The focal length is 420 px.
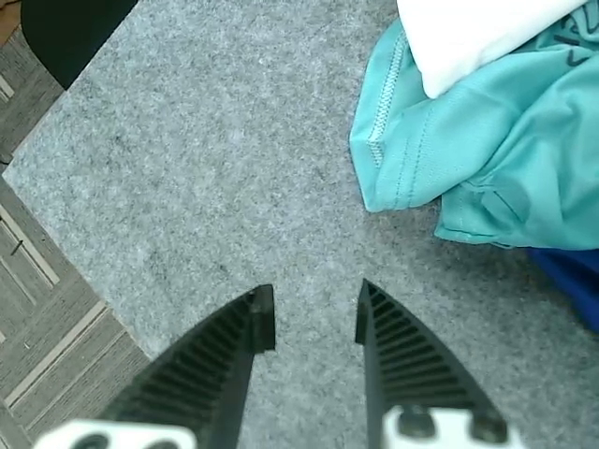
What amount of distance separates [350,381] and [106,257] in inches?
6.79

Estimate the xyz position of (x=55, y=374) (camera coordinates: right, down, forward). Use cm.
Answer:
(-65.7, 40.5, 114.9)

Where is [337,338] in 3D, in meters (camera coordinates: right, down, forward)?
(0.022, 0.064, 0.240)

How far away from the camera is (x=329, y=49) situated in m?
0.24

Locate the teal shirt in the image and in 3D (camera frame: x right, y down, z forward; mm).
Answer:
(488,151), at (83, -32, 185)

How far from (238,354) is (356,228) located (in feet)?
0.48

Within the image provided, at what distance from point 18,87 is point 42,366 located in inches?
31.69

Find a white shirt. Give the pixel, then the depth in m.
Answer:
(477, 32), 0.181 m

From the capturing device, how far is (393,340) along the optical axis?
4.10 inches

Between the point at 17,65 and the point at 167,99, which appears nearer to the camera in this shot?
the point at 167,99

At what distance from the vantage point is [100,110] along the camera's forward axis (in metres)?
0.28

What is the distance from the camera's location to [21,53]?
48.68 inches

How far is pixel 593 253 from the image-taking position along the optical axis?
7.63 inches

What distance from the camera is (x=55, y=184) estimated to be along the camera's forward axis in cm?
28.5

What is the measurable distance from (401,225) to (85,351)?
3.743ft

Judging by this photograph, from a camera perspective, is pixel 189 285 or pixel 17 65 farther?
pixel 17 65

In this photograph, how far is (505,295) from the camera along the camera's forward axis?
0.22 m

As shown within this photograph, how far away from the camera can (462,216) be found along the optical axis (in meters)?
0.20

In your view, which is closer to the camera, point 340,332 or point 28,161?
point 340,332
